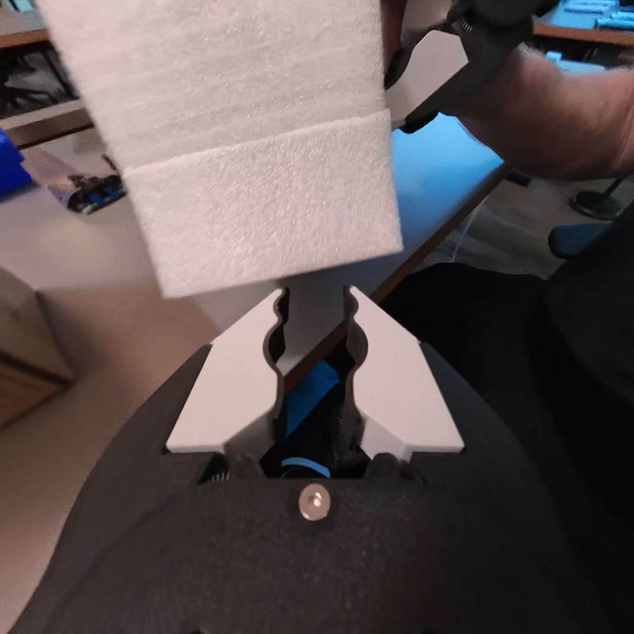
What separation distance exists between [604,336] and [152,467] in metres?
0.343

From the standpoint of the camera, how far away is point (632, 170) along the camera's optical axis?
0.306m

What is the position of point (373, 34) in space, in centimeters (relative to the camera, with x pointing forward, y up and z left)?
(10.0, 10.6, -2.1)

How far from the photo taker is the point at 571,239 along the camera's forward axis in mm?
418

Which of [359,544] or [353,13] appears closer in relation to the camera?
[359,544]

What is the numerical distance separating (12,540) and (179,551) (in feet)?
0.610

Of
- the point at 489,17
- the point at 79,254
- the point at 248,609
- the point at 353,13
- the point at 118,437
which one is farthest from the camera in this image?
the point at 79,254

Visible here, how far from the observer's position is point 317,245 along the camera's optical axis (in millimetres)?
134

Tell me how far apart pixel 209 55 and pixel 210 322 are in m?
0.162

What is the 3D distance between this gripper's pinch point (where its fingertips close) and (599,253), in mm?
315

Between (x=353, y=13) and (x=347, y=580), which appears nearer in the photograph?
(x=347, y=580)

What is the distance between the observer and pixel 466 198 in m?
0.303

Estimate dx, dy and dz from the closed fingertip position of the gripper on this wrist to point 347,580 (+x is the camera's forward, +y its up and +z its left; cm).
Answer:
(-11.1, -5.6, -0.4)

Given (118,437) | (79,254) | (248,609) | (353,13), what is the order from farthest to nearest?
(79,254) → (353,13) → (118,437) → (248,609)

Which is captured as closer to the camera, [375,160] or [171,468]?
[171,468]

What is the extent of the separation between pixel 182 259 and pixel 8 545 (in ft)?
0.574

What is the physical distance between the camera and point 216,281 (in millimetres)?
141

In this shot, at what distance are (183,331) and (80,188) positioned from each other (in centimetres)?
24.1

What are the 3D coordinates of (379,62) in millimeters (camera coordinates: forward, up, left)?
(104, 100, -24)

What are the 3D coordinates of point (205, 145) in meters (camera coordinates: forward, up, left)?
(0.116, 0.074, 0.049)

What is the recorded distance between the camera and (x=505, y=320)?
0.334 meters

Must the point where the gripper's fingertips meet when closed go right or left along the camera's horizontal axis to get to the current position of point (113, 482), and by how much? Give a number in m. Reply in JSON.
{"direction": "left", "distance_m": 0.043}

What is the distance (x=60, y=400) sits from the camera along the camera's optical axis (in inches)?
7.19

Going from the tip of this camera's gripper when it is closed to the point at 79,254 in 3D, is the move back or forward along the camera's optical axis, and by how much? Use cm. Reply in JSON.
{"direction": "forward", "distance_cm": 11.8}

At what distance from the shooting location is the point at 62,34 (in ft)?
0.319

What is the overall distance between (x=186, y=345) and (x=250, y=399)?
0.509 feet

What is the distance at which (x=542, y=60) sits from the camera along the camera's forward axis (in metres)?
0.239
